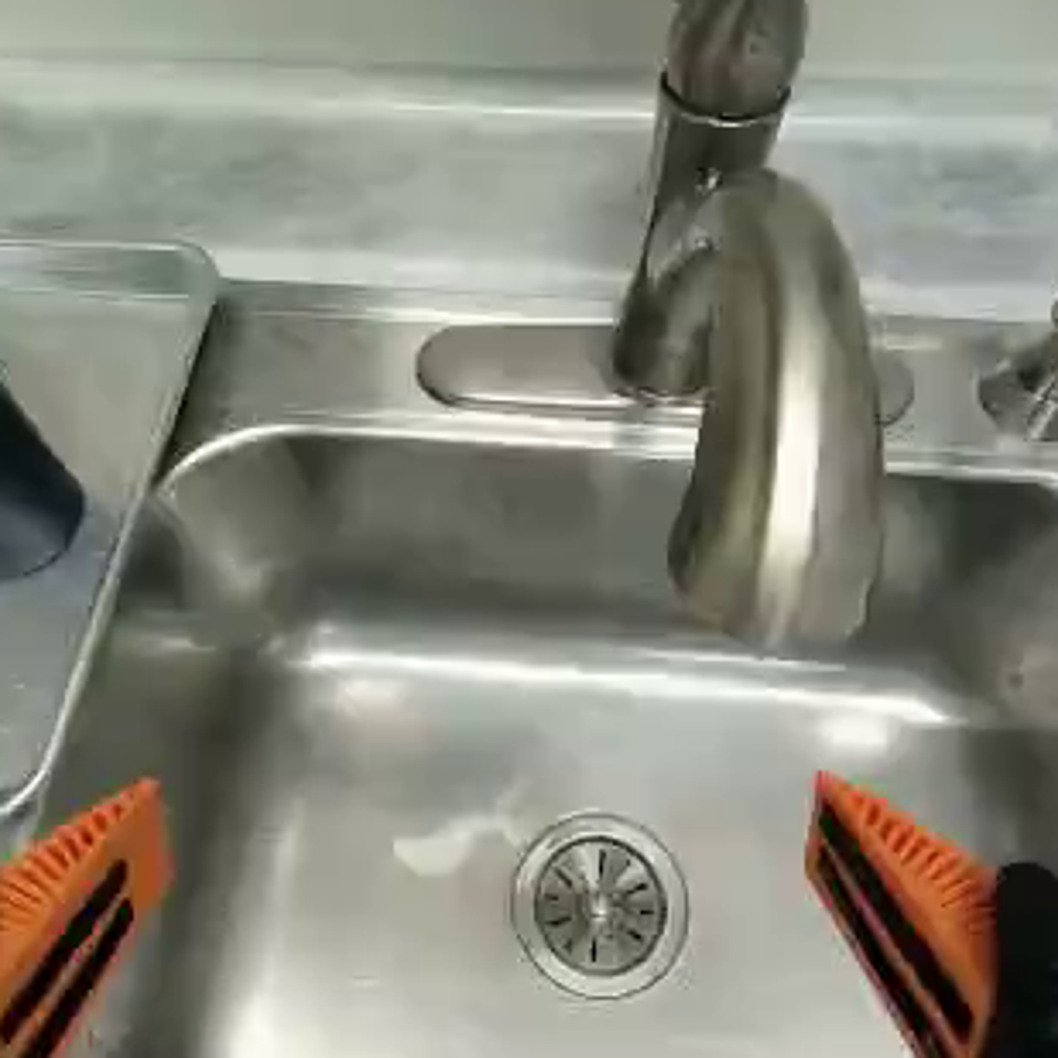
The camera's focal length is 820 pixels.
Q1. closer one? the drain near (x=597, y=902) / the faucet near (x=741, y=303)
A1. Going with the faucet.

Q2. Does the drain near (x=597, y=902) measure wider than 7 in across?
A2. no

